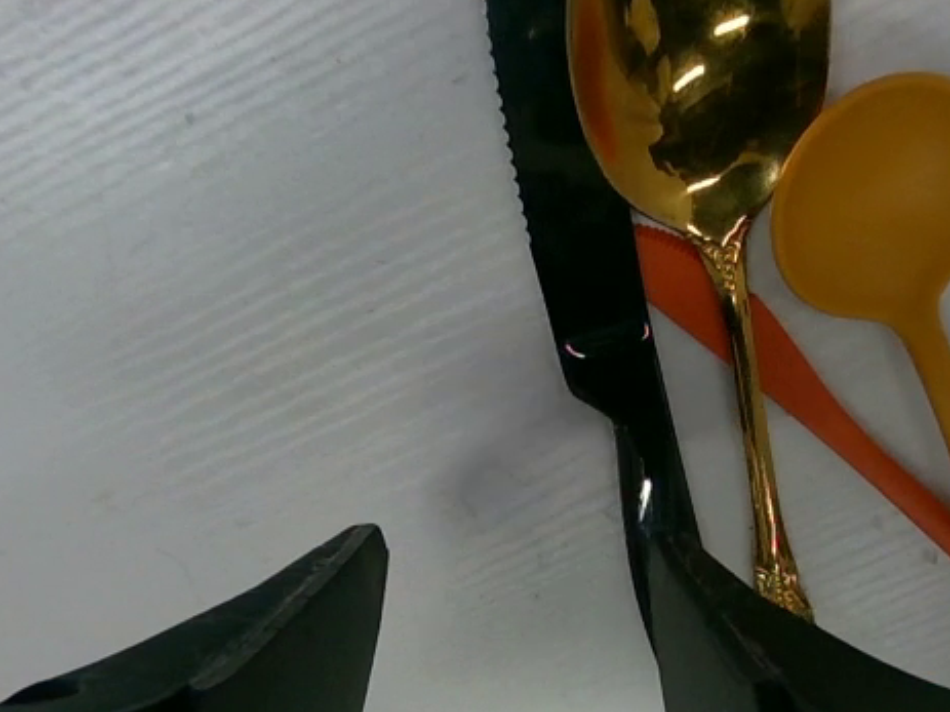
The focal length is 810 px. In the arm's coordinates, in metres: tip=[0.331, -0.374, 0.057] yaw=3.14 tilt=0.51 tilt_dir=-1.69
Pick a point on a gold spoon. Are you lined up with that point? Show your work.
Gold spoon: at (698, 72)
Going straight down, the gripper lands at: (513, 490)
Offset right in the picture ≈ 0.029 m
Offset up in the picture ≈ 0.080 m
Picture right, in the arm's axes = (cos(yaw), sin(yaw)) = (cos(3.14), sin(3.14)) = (-1.000, 0.002)
Picture up, in the arm's axes = (-sin(yaw), cos(yaw)) = (-0.002, -1.000)
Move = offset right × picture right + offset up × picture up = 0.029 × (-1.000, 0.002) + 0.080 × (-0.002, -1.000) = (-0.029, -0.080) m
Goal = tip + move = (0.331, -0.374) + (-0.029, -0.080) = (0.302, -0.454) m
Distance to move = √((-0.029)² + (-0.080)²) = 0.085 m
Lined up (within 0.02 m)? 0.085 ≥ 0.02, so no
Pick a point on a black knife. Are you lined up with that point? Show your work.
Black knife: at (555, 195)
Going straight down, the gripper lands at: (513, 490)
Offset right in the picture ≈ 0.008 m
Offset up in the picture ≈ 0.061 m
Picture right, in the arm's axes = (cos(yaw), sin(yaw)) = (cos(3.14), sin(3.14)) = (-1.000, 0.002)
Picture up, in the arm's axes = (-sin(yaw), cos(yaw)) = (-0.002, -1.000)
Move = offset right × picture right + offset up × picture up = 0.008 × (-1.000, 0.002) + 0.061 × (-0.002, -1.000) = (-0.008, -0.061) m
Goal = tip + move = (0.331, -0.374) + (-0.008, -0.061) = (0.323, -0.435) m
Distance to move = √((-0.008)² + (-0.061)²) = 0.062 m
Lined up (within 0.02 m)? 0.062 ≥ 0.02, so no
